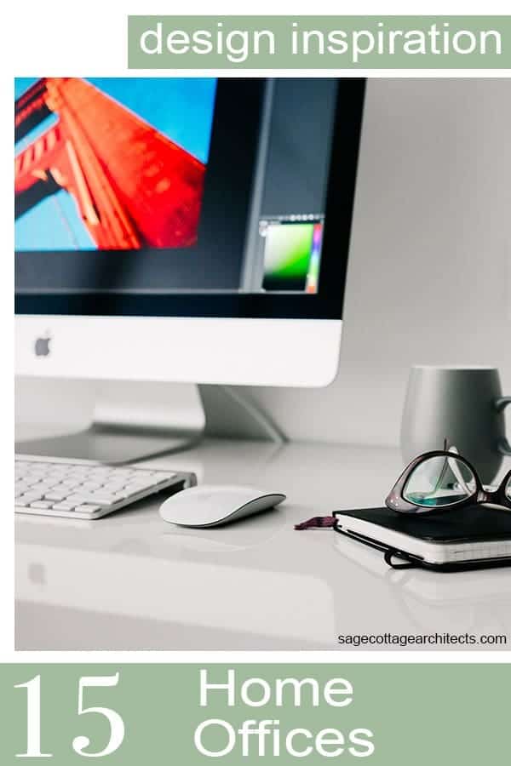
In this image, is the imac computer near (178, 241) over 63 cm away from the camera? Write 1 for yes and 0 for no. 1
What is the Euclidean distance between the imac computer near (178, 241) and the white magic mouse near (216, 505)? 35.8 cm.
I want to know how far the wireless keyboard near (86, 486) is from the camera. 101.2 cm.
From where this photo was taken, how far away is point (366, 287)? 134.7 cm.
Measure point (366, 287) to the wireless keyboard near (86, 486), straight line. 47.4 cm.
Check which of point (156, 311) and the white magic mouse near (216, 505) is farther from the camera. Point (156, 311).
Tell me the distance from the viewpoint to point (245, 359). 113.0 cm.
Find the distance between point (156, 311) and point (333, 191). 21.2 cm.
